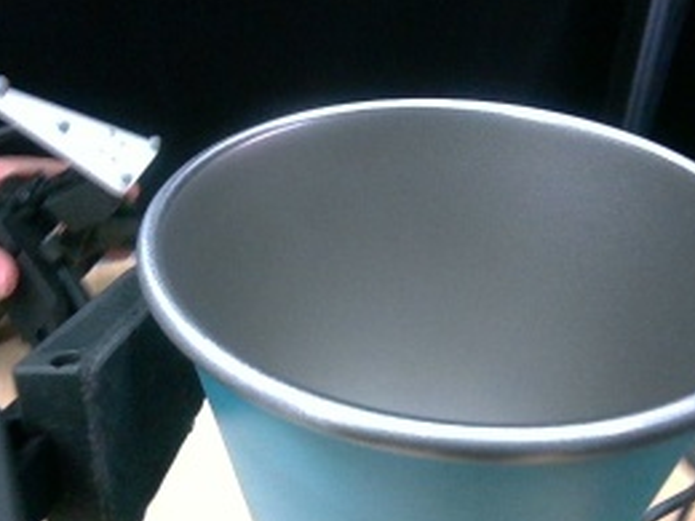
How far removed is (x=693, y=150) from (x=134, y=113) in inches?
51.02

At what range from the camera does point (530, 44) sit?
1329mm

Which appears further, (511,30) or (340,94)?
(511,30)

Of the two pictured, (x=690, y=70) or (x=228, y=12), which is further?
(x=690, y=70)

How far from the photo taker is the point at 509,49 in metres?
1.31

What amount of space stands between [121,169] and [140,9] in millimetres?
766

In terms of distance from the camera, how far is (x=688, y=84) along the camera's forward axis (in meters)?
1.36

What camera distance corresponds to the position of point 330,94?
116.8 centimetres

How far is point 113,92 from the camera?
3.180ft

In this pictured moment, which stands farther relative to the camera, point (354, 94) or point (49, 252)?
point (354, 94)

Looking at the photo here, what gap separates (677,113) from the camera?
4.623 feet

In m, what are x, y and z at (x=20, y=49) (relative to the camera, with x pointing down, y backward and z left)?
(-0.310, -0.874, 0.479)

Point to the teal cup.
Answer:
(458, 337)

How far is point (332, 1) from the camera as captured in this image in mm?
1079

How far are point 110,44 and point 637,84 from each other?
1156 millimetres

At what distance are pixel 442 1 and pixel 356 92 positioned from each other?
0.851ft

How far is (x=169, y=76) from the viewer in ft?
3.29

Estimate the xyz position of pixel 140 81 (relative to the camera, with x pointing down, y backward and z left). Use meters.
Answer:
(-0.298, -0.983, 0.343)
